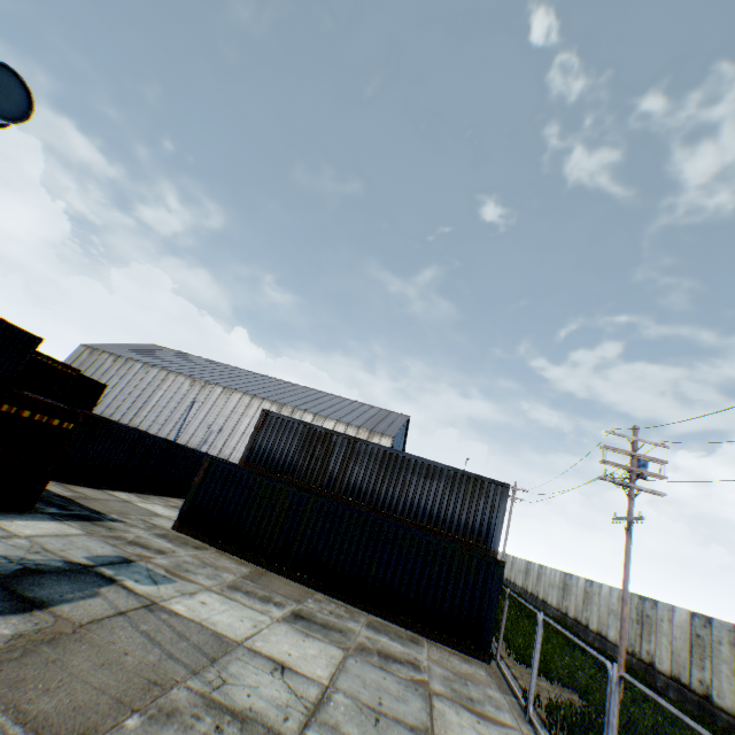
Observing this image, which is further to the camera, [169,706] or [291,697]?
[291,697]

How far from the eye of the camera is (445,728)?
22.2 ft

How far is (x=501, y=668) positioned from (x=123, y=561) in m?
11.5

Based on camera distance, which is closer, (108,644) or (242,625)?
(108,644)

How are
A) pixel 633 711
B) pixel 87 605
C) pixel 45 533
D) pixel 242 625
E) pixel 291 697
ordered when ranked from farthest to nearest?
pixel 633 711 → pixel 45 533 → pixel 242 625 → pixel 87 605 → pixel 291 697

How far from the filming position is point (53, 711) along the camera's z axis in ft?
13.7

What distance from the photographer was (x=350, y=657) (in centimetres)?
843

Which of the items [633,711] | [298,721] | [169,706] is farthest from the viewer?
[633,711]

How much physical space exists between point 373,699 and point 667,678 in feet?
58.0

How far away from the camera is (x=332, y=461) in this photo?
56.6ft

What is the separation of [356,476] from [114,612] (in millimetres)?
10948

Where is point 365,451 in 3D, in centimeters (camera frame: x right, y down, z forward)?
(-8, 396, 1725)

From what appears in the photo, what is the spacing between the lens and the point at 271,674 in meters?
6.54

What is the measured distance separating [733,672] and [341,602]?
14397mm

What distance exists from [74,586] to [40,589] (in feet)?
2.09

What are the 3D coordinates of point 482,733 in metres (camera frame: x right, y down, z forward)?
(2.23, 7.07, 7.10)

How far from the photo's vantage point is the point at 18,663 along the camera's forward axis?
4.71 m

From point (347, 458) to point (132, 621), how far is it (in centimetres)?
1107

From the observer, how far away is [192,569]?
10656 millimetres

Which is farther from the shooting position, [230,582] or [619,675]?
[230,582]

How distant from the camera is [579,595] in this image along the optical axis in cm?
2614

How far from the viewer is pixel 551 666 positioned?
1324 cm

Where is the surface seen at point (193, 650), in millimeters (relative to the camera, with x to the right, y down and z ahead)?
(-3042, 4950, 6426)
